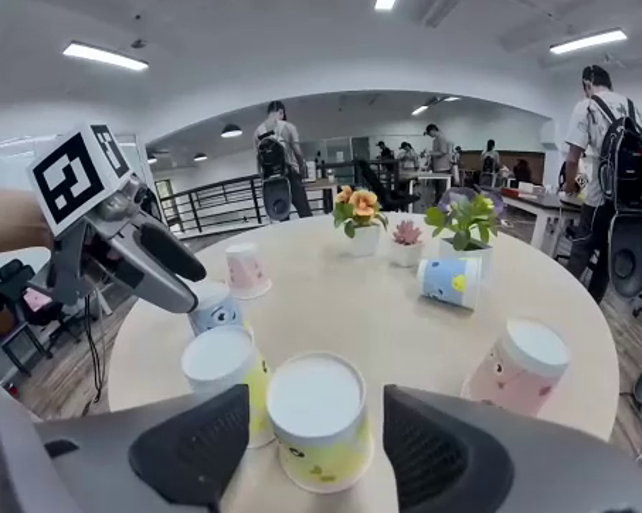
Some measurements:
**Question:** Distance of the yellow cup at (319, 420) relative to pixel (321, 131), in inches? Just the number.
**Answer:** 199.1

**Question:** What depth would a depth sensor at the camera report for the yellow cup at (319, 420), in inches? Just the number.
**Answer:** 3.0

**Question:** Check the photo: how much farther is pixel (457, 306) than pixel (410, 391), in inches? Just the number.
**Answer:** 7.9

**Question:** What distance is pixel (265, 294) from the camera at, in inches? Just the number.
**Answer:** 14.0

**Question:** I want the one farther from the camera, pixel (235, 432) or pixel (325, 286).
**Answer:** pixel (325, 286)

